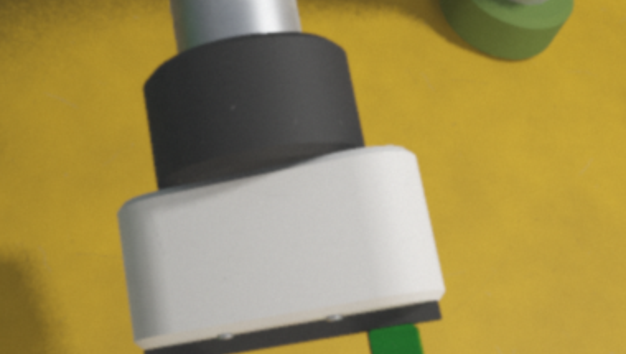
depth of the surface at 371,116 ... 535 millimetres
the surface at 224,270 camera depth ... 288 millimetres
larger camera distance the surface at 330,180 or the surface at 407,71 ... The surface at 407,71
the surface at 327,344 or the surface at 234,229 nearer camera ... The surface at 234,229
the surface at 322,58 distance to camera ... 297 millimetres
the surface at 371,116 distance from the surface at 330,180 ... 251 millimetres
